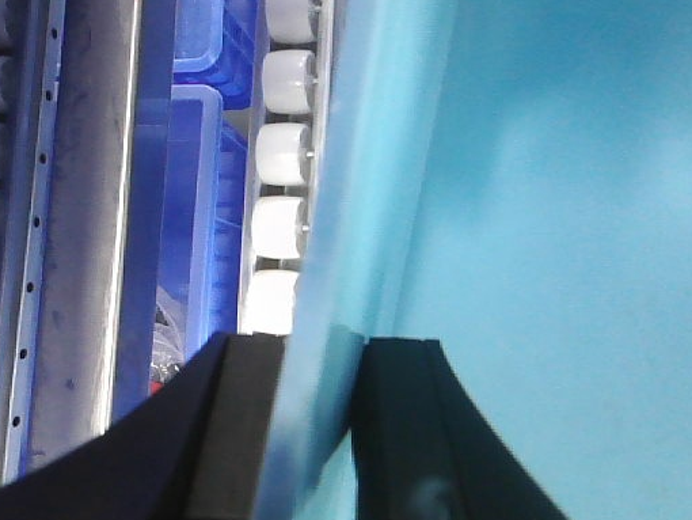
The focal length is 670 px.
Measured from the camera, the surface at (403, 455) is 85 mm away.
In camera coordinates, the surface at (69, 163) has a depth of 307 mm.
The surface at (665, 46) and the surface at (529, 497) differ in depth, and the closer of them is the surface at (529, 497).
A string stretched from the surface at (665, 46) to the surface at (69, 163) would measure 250 mm.
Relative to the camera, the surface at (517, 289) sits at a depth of 178 mm.
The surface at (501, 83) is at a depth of 178 mm.
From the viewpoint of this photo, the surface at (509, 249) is 177 mm away.
